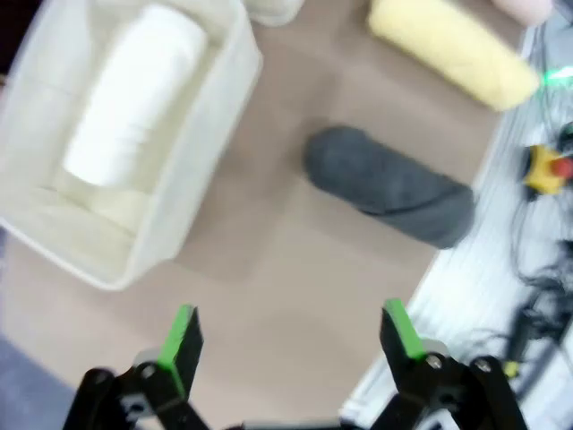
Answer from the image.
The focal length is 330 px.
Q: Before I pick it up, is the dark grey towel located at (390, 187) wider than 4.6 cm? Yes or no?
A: yes
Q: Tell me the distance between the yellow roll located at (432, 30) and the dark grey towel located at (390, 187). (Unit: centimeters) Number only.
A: 18.8
